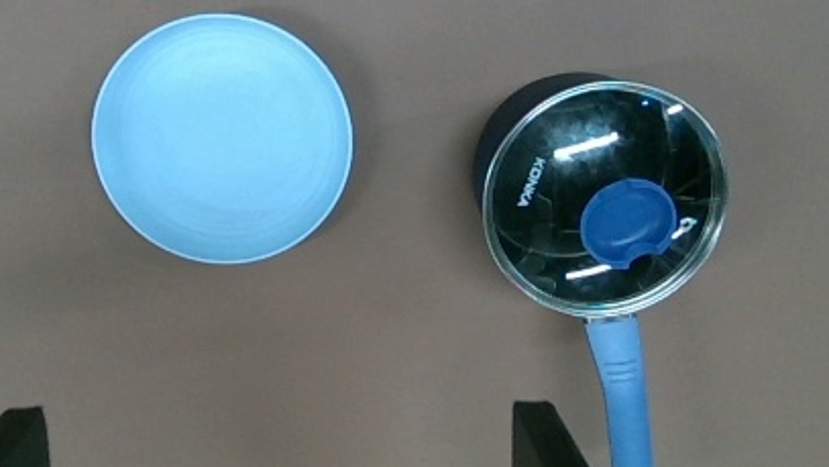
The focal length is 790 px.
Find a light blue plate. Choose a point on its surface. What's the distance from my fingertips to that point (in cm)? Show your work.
Where the fingertips would meet: at (281, 419), depth: about 16.4 cm
Light blue plate: at (220, 119), depth: about 62.3 cm
Ahead = object depth - fingertip depth = 62.3 - 16.4 = 45.9 cm
Right of the fingertips: about -7.8 cm
Down from the fingertips: about -6.9 cm
Total distance = sqrt(ahead^2 + right^2 + down^2) = sqrt(45.9^2 + (-7.8)^2 + (-6.9)^2) = 47.1 cm
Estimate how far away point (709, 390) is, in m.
0.664
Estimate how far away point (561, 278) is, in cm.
57.1
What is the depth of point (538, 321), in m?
0.652
